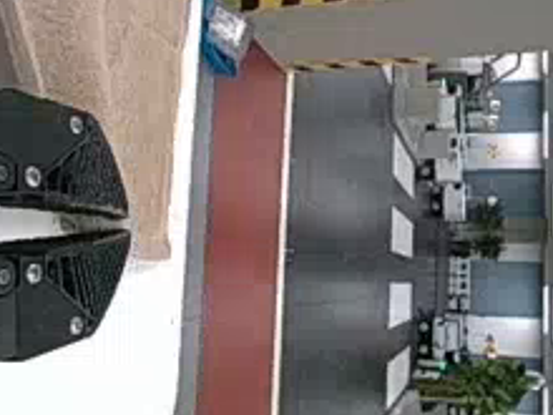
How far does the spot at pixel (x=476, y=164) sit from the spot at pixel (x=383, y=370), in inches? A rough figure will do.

362 inches

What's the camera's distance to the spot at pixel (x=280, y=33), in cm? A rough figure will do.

261 centimetres

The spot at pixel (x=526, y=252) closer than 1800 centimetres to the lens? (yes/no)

yes

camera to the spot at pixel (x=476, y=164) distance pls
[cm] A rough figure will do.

1380 centimetres

